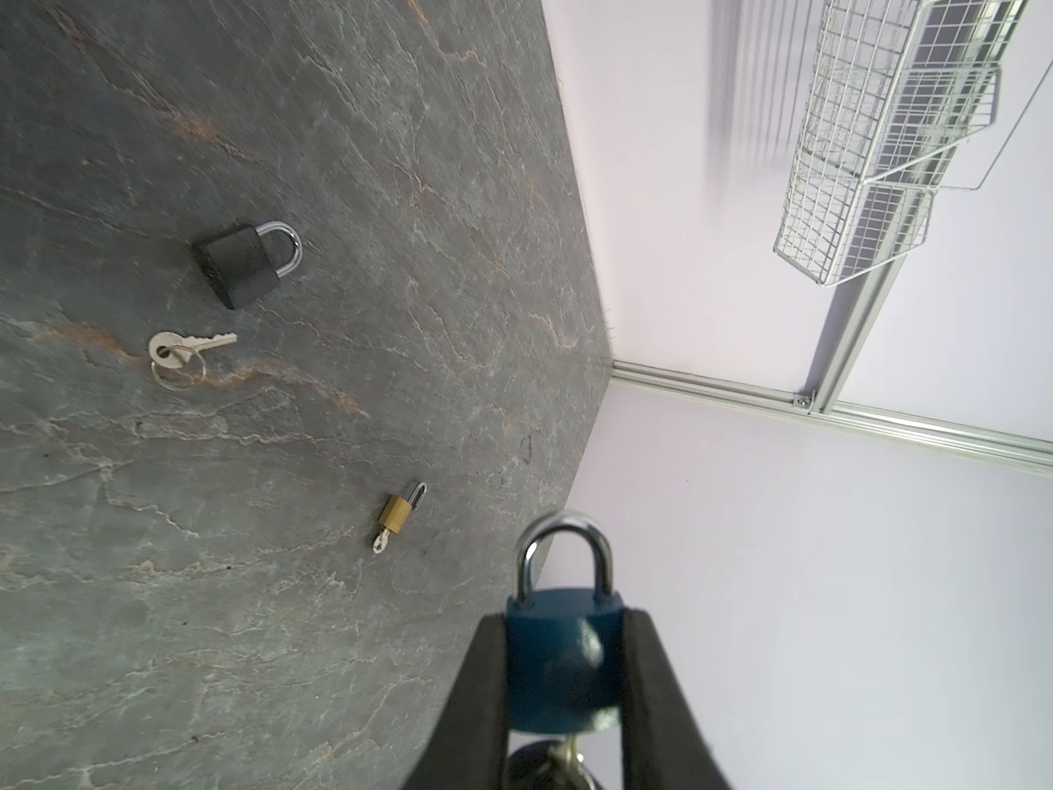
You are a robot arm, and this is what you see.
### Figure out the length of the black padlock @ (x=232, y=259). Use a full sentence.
In real life, the black padlock @ (x=232, y=259) is about 2.0 in long.

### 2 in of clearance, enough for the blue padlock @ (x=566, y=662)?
yes

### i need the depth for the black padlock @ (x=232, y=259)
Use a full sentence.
The black padlock @ (x=232, y=259) lies at roughly 8.6 in from the camera.

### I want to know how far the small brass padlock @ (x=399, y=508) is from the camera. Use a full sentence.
The camera is separated from the small brass padlock @ (x=399, y=508) by 14.6 in.

